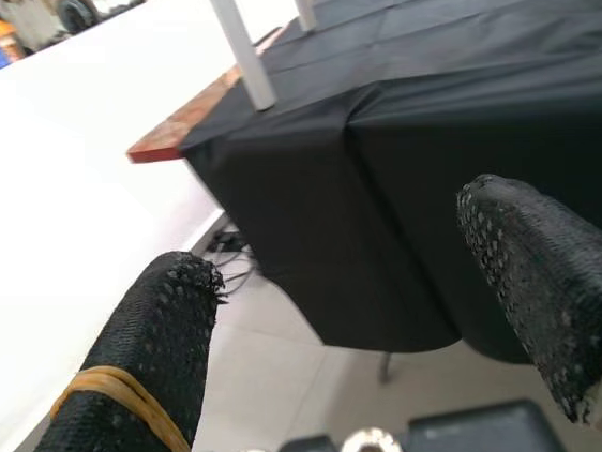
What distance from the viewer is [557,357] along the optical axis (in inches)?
2.76

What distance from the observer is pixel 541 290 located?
0.071 m

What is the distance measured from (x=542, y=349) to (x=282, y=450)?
49 mm

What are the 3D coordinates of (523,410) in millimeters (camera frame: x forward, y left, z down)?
(48, -24, 20)

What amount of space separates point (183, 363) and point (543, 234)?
66mm

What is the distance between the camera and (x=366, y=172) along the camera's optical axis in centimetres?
45.6

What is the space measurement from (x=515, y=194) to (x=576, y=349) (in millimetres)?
31

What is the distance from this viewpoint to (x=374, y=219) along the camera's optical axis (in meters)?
0.480

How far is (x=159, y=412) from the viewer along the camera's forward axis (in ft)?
0.225

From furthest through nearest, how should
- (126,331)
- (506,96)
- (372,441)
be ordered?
(506,96)
(126,331)
(372,441)

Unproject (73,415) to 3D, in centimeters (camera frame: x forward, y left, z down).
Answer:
(6.5, 3.5, 2.9)

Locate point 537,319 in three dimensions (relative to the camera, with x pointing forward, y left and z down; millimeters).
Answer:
(74, -40, 16)

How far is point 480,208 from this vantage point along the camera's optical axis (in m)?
0.091

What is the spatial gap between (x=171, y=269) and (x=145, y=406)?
0.028m

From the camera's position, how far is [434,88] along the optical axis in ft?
1.529

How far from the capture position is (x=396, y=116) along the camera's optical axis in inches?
17.50

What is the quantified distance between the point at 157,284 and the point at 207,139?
480 mm

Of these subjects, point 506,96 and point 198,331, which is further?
point 506,96

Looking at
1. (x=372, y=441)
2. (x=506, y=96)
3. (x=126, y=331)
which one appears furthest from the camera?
(x=506, y=96)

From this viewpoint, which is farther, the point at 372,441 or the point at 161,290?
the point at 161,290

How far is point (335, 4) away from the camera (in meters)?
0.961

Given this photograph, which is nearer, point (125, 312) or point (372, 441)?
point (372, 441)

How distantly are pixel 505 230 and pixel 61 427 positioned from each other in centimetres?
8.2
